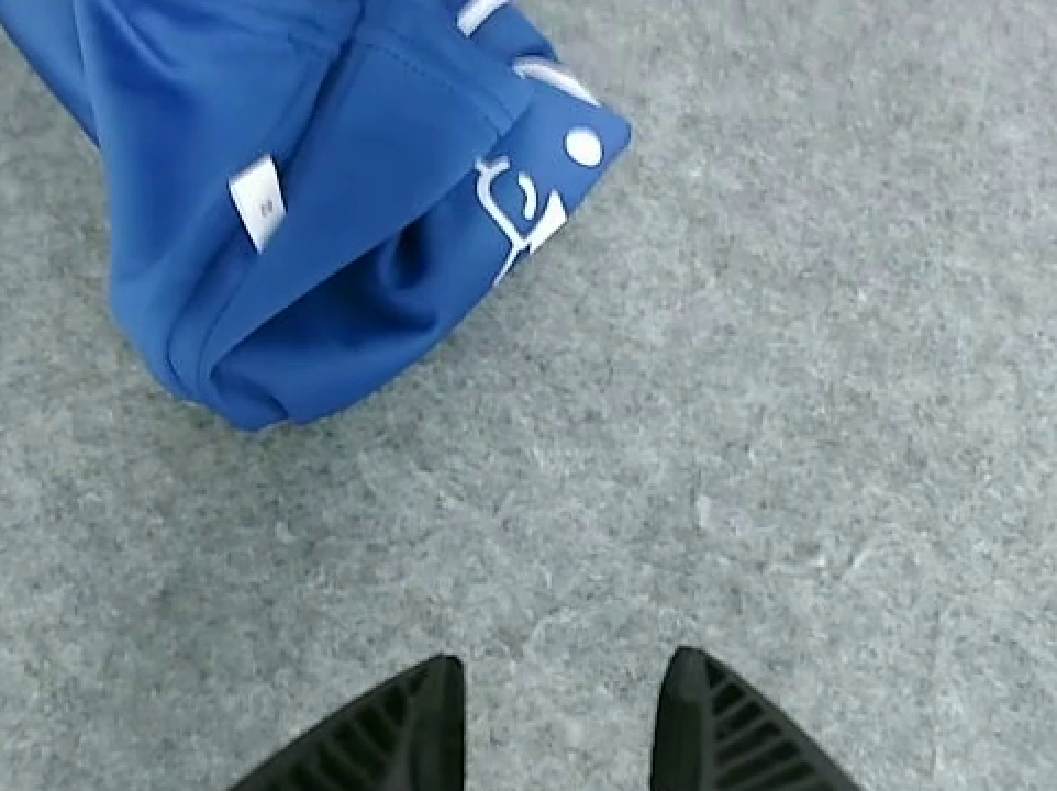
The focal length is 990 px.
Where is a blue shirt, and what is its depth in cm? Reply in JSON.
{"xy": [306, 172], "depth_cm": 24.5}
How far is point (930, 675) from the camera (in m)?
0.290
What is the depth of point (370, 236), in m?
0.245
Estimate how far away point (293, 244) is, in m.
0.241
